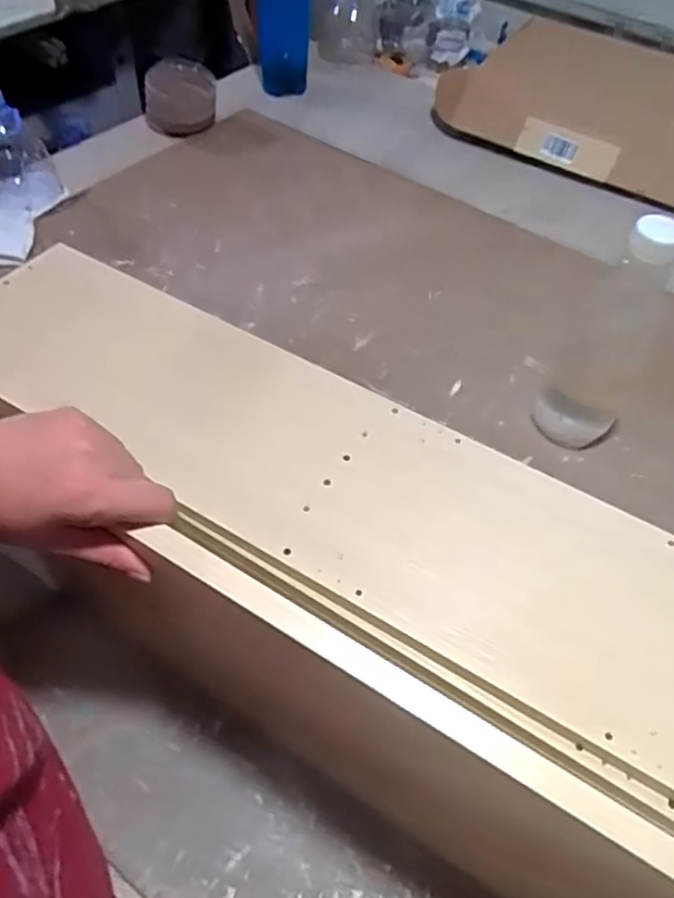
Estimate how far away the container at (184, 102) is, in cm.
104.4
